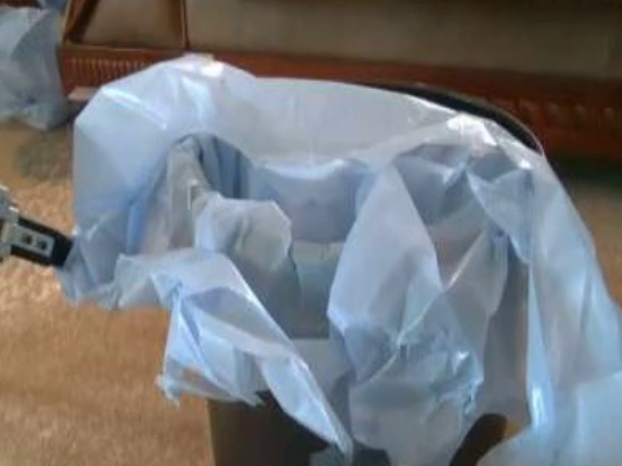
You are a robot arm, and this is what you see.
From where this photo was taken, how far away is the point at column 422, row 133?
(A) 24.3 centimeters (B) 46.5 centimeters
A
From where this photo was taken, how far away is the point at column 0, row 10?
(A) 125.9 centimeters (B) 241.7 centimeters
A
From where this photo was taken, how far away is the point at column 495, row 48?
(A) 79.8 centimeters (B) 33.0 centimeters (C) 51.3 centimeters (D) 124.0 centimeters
A
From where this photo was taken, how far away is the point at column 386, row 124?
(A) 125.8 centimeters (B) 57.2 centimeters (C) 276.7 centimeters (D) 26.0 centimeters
D
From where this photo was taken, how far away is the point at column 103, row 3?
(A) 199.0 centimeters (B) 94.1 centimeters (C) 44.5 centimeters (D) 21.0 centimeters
B
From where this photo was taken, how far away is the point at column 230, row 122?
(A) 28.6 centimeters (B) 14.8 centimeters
A
